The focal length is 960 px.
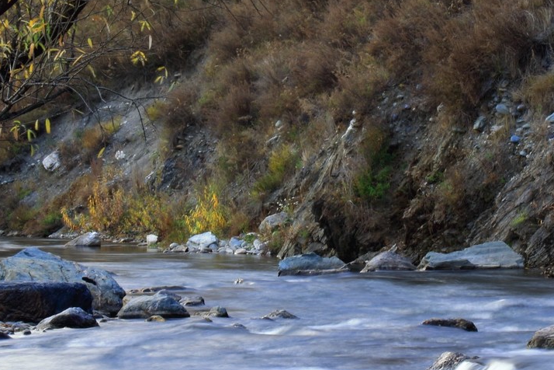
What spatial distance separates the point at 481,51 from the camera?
43.2 feet

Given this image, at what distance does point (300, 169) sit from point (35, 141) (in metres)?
9.96

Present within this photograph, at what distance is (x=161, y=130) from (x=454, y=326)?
12829mm

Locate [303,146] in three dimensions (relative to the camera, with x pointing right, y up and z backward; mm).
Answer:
(441, 631, -15628)

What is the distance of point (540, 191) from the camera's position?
11286 mm

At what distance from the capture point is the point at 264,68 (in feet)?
60.1

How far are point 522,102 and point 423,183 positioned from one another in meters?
1.70

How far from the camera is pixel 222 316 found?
9.21 m

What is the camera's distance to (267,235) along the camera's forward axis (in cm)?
1504

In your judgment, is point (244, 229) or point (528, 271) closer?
point (528, 271)

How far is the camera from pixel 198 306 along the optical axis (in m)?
9.99

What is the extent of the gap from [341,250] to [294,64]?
17.1 feet

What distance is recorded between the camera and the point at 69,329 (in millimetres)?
8837

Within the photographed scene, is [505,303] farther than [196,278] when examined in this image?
No

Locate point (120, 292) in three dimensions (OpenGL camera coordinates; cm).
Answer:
(-162, -111, -1012)

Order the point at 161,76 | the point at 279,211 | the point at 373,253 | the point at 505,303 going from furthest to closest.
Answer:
the point at 279,211 → the point at 373,253 → the point at 505,303 → the point at 161,76

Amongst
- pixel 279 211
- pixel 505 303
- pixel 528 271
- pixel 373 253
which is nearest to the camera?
pixel 505 303

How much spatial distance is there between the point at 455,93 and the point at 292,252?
10.6 feet

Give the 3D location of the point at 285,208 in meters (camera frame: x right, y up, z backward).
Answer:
(0.15, -0.37, -15.12)

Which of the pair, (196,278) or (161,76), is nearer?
(161,76)

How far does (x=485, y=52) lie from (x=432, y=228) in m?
2.67

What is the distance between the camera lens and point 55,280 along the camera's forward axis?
391 inches

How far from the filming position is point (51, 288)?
9.54 metres
